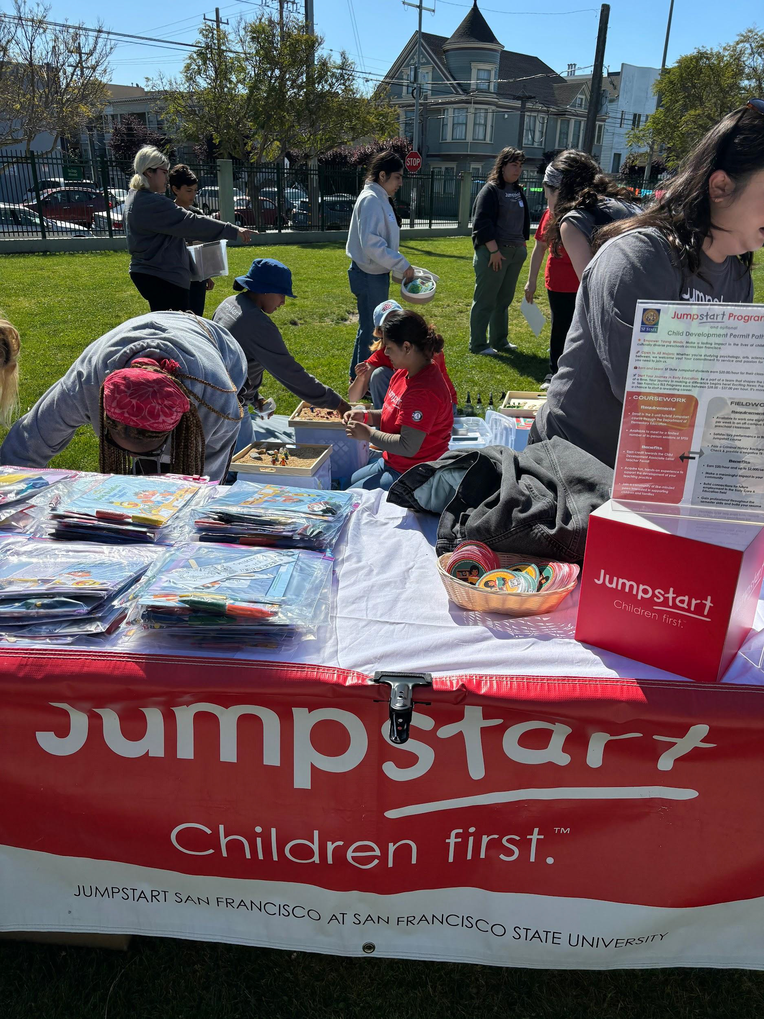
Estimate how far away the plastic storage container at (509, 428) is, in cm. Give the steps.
Edge pixels: (484, 419), (530, 429)
True size: about 25.4 cm
Size in pixels = sqrt((530 - 484)^2 + (429 - 419)^2) = 47 px
Focal length: about 720 px
Depth = focal length * true size / size in pixels = 720 * 25.4 / 47 = 389.1 cm
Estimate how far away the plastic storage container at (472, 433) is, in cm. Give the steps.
Edge pixels: (451, 434), (491, 434)
True size: about 23.9 cm
Size in pixels = 491 - 451 = 40 px
Depth = focal length * true size / size in pixels = 720 * 23.9 / 40 = 430.2 cm
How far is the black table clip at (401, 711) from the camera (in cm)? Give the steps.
Edge pixels: (401, 672), (401, 743)
True size: about 13.1 cm
Size in pixels = 743 - 672 = 71 px
Depth = focal length * true size / size in pixels = 720 * 13.1 / 71 = 132.8 cm
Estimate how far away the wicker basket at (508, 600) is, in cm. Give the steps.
Edge pixels: (436, 569), (574, 586)
True size: about 29.0 cm
Size in pixels = sqrt((574 - 436)^2 + (586 - 569)^2) = 139 px
Depth = focal length * true size / size in pixels = 720 * 29.0 / 139 = 150.2 cm
